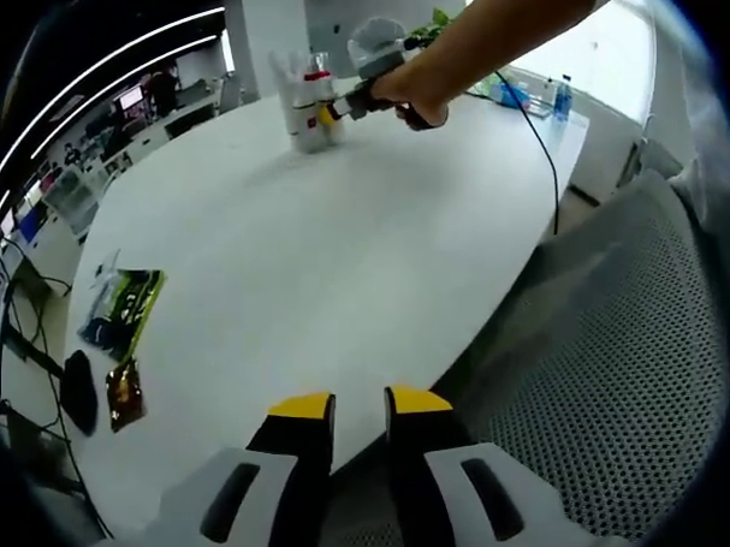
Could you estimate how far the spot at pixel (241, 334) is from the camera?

The depth is 7 inches.

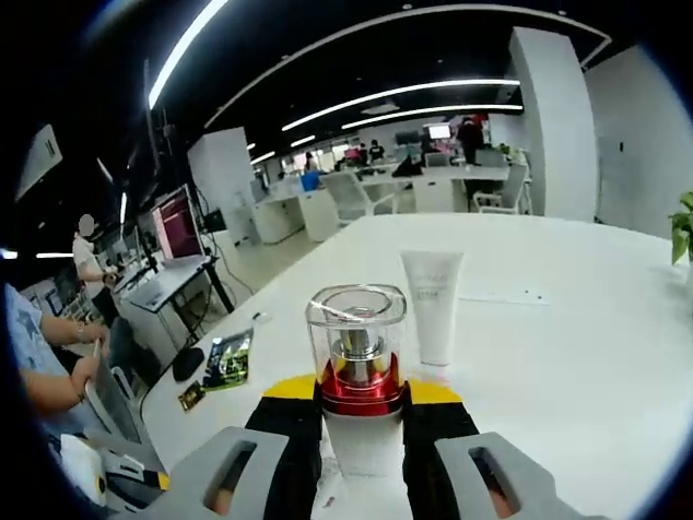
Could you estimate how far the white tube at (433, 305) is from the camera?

The depth is 9 inches.

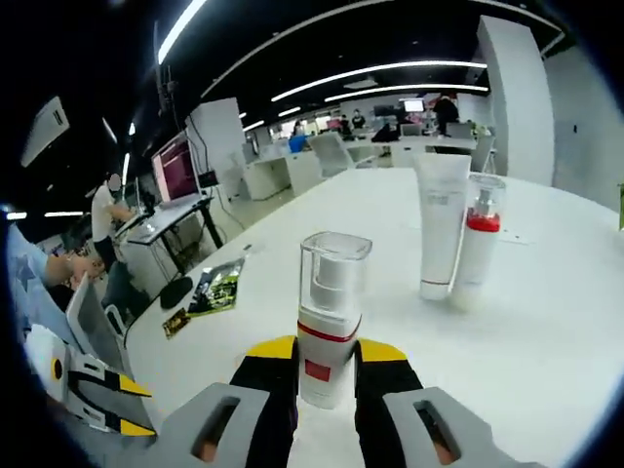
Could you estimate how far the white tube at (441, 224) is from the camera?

The depth is 7 inches.

